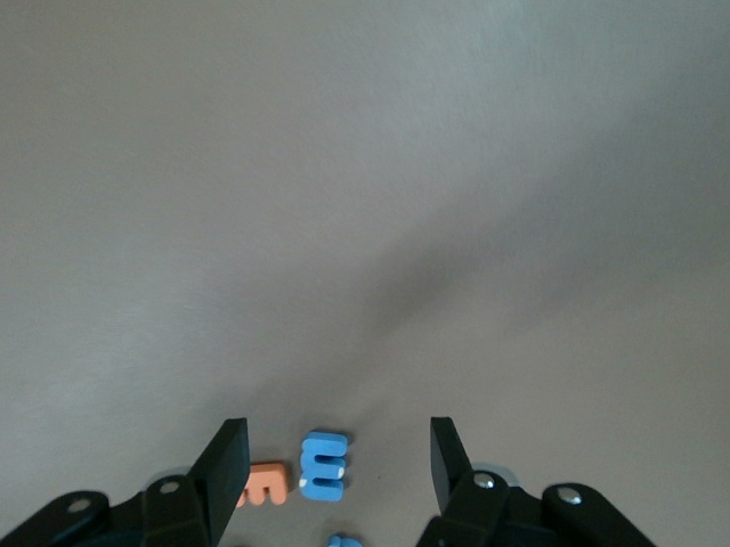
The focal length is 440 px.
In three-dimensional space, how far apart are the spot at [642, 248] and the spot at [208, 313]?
23.0 centimeters
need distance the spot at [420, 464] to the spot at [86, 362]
19.3 centimeters
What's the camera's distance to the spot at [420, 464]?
24.7 centimeters
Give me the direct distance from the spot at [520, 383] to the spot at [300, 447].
12.6 centimeters
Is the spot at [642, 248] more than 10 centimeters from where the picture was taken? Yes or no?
yes
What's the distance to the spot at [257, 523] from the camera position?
25.5 centimeters
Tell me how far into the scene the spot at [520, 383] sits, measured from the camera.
23.8 centimeters
